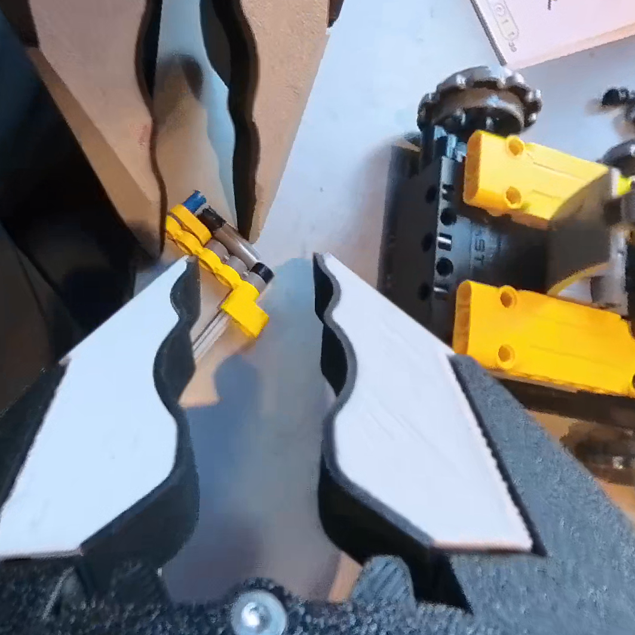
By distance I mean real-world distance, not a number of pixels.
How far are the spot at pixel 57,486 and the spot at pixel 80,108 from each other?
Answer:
The spot at pixel 80,108 lies at a distance from the spot at pixel 57,486 of about 0.084 m.
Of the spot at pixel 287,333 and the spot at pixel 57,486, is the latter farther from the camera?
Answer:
no
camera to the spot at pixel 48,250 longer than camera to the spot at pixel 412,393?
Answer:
yes
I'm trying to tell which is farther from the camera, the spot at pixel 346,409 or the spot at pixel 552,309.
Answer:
Comparing how far the spot at pixel 346,409 and the spot at pixel 552,309 are from the camera, the farther is the spot at pixel 552,309.
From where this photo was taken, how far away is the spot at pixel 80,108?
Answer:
In this image, the depth of the spot at pixel 80,108 is roughly 0.104 m.
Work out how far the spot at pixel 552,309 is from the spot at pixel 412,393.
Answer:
Measured point to point, the spot at pixel 552,309 and the spot at pixel 412,393 are 0.082 m apart.
